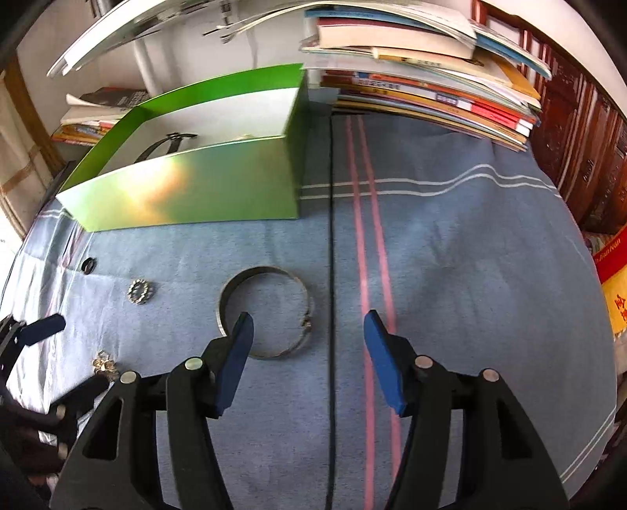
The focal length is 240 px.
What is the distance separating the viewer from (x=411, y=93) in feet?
0.78

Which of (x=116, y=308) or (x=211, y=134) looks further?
(x=211, y=134)

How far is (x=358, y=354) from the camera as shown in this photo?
12.7 centimetres

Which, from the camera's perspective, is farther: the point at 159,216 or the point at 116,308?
the point at 159,216

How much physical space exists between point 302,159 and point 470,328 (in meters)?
0.19

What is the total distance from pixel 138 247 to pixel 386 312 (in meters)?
0.22

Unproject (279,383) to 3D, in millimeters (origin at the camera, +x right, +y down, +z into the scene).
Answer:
(-18, 73, 122)

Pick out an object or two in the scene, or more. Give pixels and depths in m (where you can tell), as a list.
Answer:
- metal bangle (267, 270)
- wooden cabinet (580, 130)
- black strap (174, 144): 0.245 m
- black cord (331, 275)

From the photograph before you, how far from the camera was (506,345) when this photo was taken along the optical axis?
0.374 feet

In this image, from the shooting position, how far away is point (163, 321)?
0.15m

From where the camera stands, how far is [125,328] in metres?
0.14

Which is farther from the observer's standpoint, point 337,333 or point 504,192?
point 504,192

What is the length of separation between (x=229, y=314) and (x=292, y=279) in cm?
4.8

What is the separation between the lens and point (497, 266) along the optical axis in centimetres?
14.5

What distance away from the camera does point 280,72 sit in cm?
23.8

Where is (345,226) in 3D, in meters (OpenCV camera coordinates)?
(0.026, -0.021, 0.178)

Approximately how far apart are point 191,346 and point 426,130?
315mm

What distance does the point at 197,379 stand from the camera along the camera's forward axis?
65 mm
